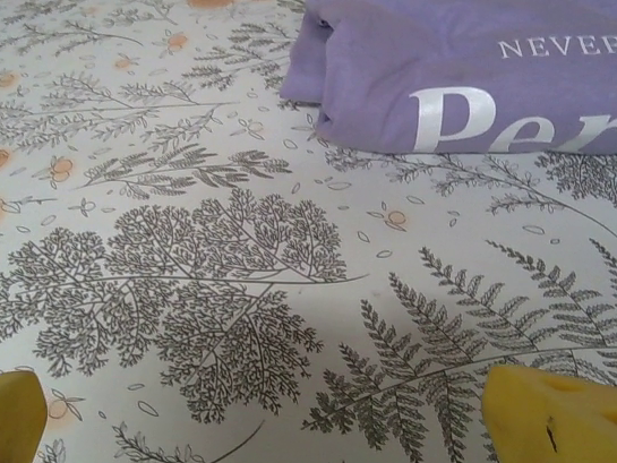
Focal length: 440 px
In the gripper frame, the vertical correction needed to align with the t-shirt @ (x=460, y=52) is 56 mm up.
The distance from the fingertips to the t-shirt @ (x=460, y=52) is 189 mm.
